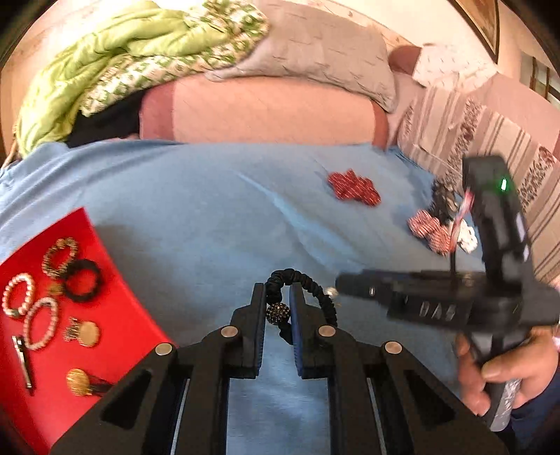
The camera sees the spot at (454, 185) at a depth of 49.1 cm.
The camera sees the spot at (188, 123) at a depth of 45.4 cm.
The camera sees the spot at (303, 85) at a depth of 51.1 cm.
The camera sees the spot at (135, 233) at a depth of 22.5 cm.
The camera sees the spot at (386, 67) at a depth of 55.4 cm.
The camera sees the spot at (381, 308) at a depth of 20.6 cm.
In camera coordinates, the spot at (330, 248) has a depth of 26.5 cm.
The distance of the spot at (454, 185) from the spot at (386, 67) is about 50.5 cm.
